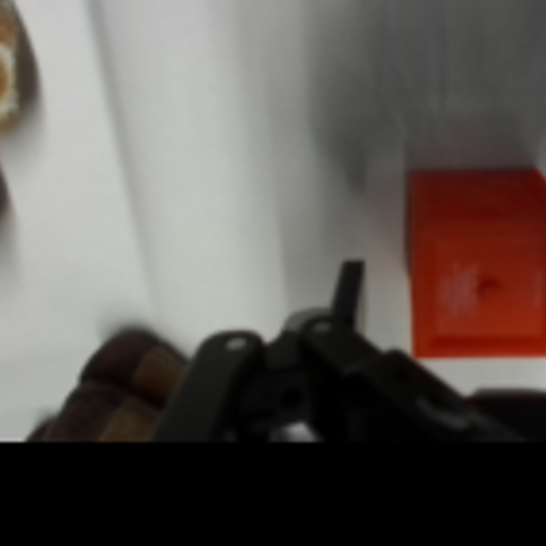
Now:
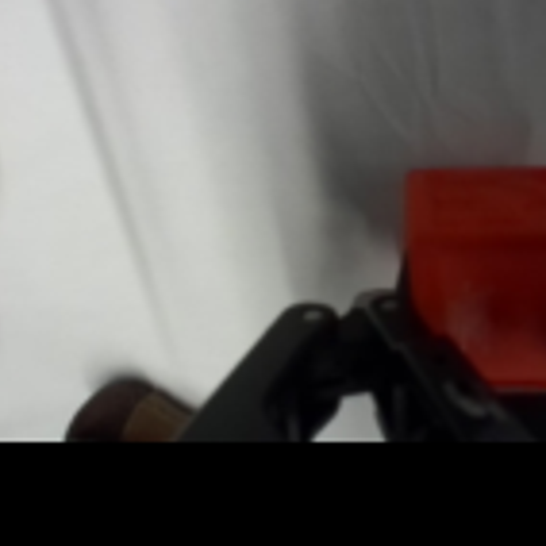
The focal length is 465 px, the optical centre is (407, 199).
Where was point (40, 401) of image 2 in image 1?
[52, 347]
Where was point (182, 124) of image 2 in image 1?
[209, 108]
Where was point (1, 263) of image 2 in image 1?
[30, 219]
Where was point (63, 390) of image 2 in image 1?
[75, 338]
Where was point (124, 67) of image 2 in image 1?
[162, 53]
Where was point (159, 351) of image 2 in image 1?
[168, 308]
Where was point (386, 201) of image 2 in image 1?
[383, 189]
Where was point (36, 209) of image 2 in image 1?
[68, 173]
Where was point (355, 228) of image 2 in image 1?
[354, 211]
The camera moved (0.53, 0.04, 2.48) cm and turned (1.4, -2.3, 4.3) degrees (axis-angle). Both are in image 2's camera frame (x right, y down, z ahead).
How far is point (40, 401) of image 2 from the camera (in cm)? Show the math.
Match in image 1: (52, 347)
Lens distortion: small
With the camera's turn undone = (52, 347) rotated by (-1.4, 2.3, -4.3) degrees = (90, 380)
Disparity in x = 90 - 40 = 50 px
Pixels from centre = 90 - 407 = -317 px
Depth = (focal length * move right - pixels from centre * move ahead) / disparity = (465 * 0.53 - (-317) * 2.48) / 50 = (246.45 - (-786.16)) / 50 = 1032.61 / 50 = 20.7 cm
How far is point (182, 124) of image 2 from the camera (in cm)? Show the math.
Match in image 1: (209, 108)
Lens distortion: small
With the camera's turn undone = (209, 108) rotated by (-1.4, 2.3, -4.3) degrees = (226, 135)
Disparity in x = 226 - 182 = 44 px
Pixels from centre = 226 - 407 = -181 px
Depth = (focal length * move right - pixels from centre * move ahead) / disparity = (465 * 0.53 - (-181) * 2.48) / 44 = (246.45 - (-448.88)) / 44 = 695.33 / 44 = 15.8 cm
